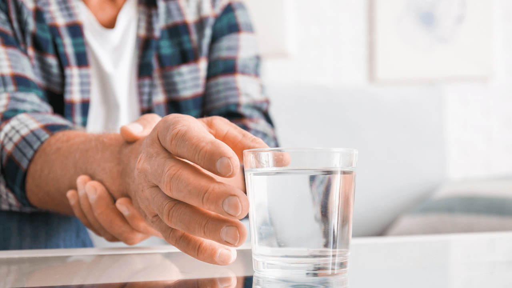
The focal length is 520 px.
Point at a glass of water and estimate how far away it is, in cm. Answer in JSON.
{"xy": [300, 209], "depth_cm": 36.8}
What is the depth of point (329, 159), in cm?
36.9
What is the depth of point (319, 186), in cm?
36.9
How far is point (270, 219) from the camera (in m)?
0.375
